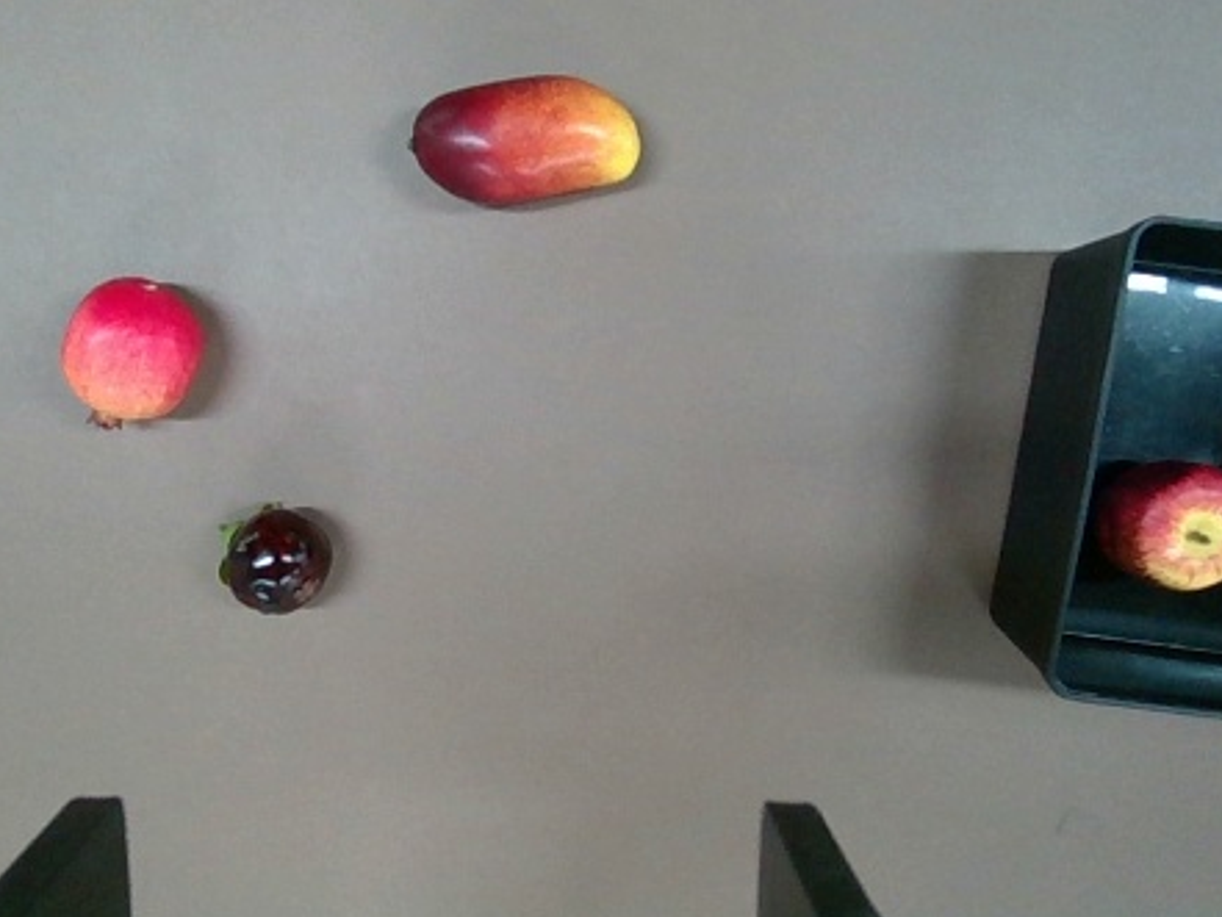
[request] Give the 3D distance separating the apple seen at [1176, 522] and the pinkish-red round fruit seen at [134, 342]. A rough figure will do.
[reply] 0.56 m.
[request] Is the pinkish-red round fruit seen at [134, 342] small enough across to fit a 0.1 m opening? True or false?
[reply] True.
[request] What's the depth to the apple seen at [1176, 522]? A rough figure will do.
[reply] 0.56 m.
